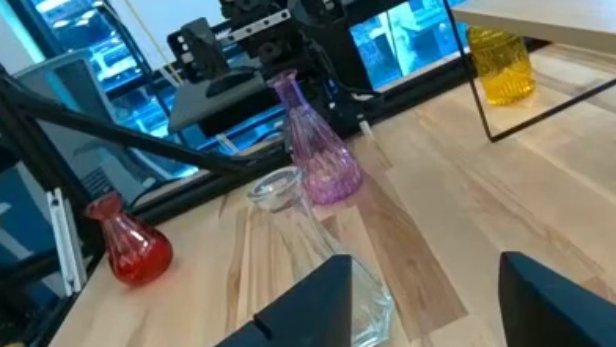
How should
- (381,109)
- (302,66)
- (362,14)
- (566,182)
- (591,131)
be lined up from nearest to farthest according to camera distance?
(566,182)
(591,131)
(362,14)
(302,66)
(381,109)

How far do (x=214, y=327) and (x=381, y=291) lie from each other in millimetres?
159

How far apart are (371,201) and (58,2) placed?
2734mm

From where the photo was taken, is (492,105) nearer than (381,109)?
Yes

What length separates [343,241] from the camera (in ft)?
1.58

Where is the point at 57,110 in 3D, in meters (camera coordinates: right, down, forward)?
(-0.326, -0.082, 0.719)

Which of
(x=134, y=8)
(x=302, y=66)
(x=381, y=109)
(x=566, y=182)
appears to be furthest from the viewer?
(x=134, y=8)

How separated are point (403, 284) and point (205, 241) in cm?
32.4

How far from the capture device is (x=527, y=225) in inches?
14.68

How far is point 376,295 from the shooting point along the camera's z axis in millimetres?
378

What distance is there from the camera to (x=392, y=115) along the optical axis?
739 millimetres

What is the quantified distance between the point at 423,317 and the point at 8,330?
0.75 meters

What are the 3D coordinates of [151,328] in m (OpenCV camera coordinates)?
(-0.147, 0.149, 0.504)

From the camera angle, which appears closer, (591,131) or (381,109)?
(591,131)

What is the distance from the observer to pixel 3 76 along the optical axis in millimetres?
707

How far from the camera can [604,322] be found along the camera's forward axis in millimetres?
66

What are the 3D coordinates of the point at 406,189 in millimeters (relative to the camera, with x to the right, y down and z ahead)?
(103, 16, 519)

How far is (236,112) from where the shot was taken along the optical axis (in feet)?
3.64

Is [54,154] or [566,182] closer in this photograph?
[566,182]

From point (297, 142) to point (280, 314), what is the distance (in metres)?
0.49

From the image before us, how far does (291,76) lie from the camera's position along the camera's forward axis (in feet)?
1.79

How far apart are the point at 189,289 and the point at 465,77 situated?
1.562ft

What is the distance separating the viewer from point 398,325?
344mm
